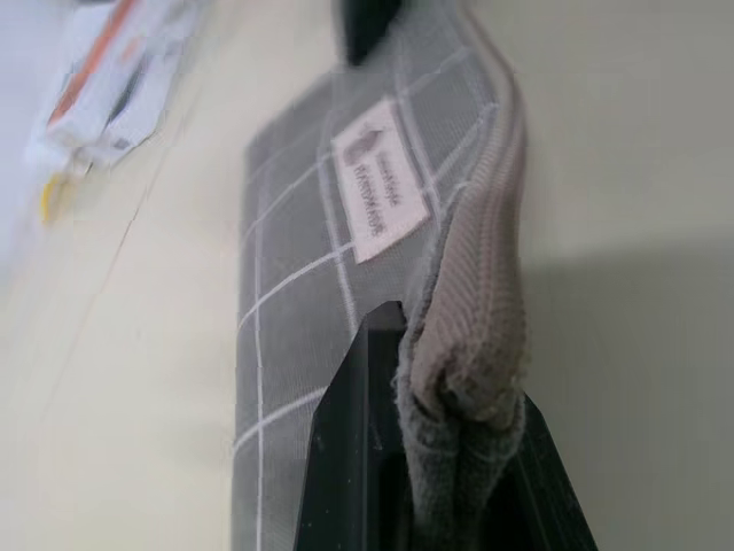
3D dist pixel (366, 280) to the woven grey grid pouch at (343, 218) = 2.5 cm
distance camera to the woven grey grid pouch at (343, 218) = 13.0 cm
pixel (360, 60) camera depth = 18.0 cm
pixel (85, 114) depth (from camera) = 38.4 cm
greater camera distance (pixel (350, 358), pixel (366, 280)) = pixel (366, 280)
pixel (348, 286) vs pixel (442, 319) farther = pixel (348, 286)
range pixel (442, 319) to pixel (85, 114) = 43.4 cm
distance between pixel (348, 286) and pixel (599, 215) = 6.1 cm
